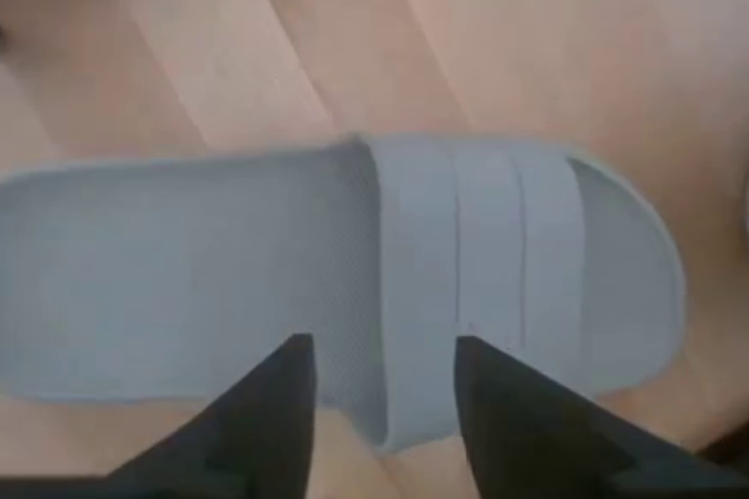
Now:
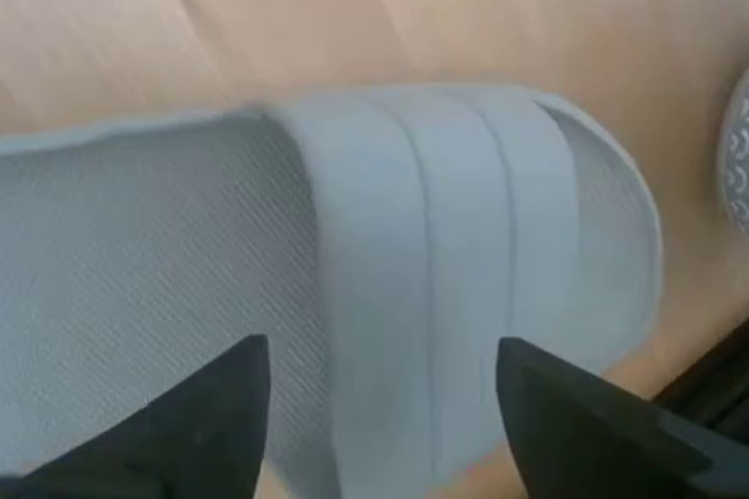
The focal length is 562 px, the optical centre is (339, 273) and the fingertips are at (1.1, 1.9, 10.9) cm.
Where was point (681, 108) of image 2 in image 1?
[705, 171]
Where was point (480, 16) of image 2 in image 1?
[525, 89]
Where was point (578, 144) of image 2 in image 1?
[598, 190]
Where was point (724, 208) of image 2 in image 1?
out of view
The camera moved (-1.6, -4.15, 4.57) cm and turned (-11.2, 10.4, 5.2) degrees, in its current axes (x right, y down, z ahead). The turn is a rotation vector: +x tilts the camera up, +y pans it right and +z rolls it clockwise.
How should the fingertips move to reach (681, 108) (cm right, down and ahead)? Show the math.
Same point in image 1: (705, 171)
Lens distortion: small
With the camera's turn undone = (705, 171) rotated by (11.2, -10.4, -5.2) degrees = (575, 39)
Shift in x = 575 - 681 = -106 px
Pixels from centre = 575 - 339 = 236 px
Depth = (focal length * move right - pixels from centre * move ahead) / shift = (562 * (-1.6) - 236 * 4.57) / (-106) = (-899.2 - 1078.52) / (-106) = -1977.72 / (-106) = 18.7 cm
Right of the camera = (x - centre x) * depth / focal length = (681 - 339) * 18.7 / 562 = 11.4 cm
Down from the camera = (y - centre y) * depth / focal length = (108 - 273) * 18.7 / 562 = -5.5 cm
From the fingertips = (right, down, depth) - fingertips = (11.4, -5.5, 18.7) - (1.1, 1.9, 10.9) = (10.3, -7.4, 7.8) cm
Between the fingers? no
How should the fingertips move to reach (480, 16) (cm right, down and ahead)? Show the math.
Same point in image 1: (525, 89)
Lens distortion: small
With the camera's turn undone = (525, 89) rotated by (11.2, -10.4, -5.2) degrees = (405, -45)
Shift in x = 405 - 480 = -75 px
Pixels from centre = 405 - 339 = 66 px
Depth = (focal length * move right - pixels from centre * move ahead) / shift = (562 * (-1.6) - 66 * 4.57) / (-75) = (-899.2 - 301.62) / (-75) = -1200.82 / (-75) = 16.0 cm
Right of the camera = (x - centre x) * depth / focal length = (480 - 339) * 16.0 / 562 = 4.0 cm
Down from the camera = (y - centre y) * depth / focal length = (16 - 273) * 16.0 / 562 = -7.3 cm
From the fingertips = (right, down, depth) - fingertips = (4.0, -7.3, 16.0) - (1.1, 1.9, 10.9) = (2.9, -9.2, 5.1) cm
Between the fingers? no
